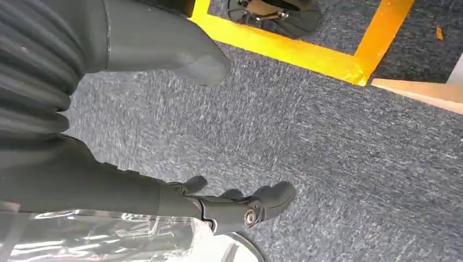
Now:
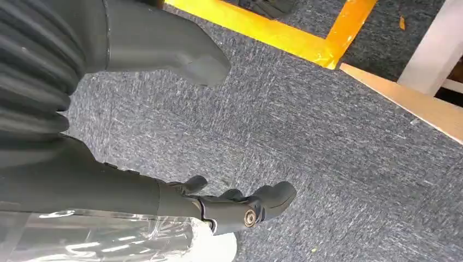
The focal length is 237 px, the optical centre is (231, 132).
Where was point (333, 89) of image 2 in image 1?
[366, 106]
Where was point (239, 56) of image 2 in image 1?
[263, 78]
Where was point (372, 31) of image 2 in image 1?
[405, 44]
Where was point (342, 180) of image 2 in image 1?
[382, 207]
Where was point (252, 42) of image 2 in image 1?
[276, 63]
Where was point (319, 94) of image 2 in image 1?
[350, 112]
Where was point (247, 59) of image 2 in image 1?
[271, 80]
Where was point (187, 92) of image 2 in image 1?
[211, 116]
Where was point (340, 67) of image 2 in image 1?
[372, 83]
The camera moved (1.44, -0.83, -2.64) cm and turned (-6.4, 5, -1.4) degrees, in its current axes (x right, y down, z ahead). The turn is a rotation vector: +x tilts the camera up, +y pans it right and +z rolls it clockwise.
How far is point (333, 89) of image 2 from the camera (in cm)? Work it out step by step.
Same point in image 1: (366, 106)
Lens distortion: small
Corrected for the turn = (366, 106) rotated by (6.4, -5, 1.4) degrees = (343, 84)
Disparity in x = 343 - 333 = 10 px
Pixels from centre = 343 - 231 = 112 px
Depth = (focal length * move right - pixels from centre * move ahead) / disparity = (237 * 1.44 - 112 * (-2.64)) / 10 = (341.28 - (-295.68)) / 10 = 636.96 / 10 = 63.7 cm
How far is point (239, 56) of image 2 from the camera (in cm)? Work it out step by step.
Same point in image 1: (263, 78)
Lens distortion: small
Corrected for the turn = (263, 78) rotated by (6.4, -5, 1.4) degrees = (244, 50)
Disparity in y = 50 - 56 = -6 px, too small to triangulate
Depth by eye: about 68.8 cm
